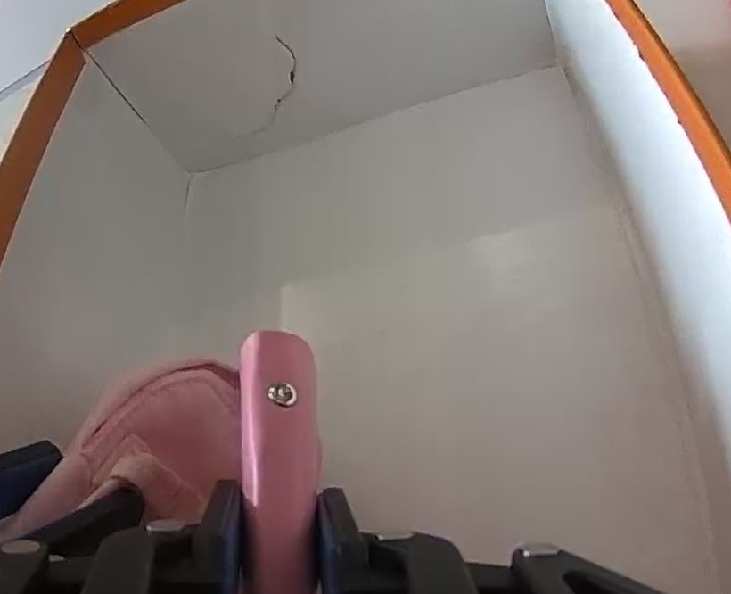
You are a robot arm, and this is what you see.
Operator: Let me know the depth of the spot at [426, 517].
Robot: 0.200 metres
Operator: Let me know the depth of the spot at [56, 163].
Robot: 0.242 metres
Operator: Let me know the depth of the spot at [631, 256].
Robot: 0.223 metres
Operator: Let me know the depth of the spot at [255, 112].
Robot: 0.301 metres
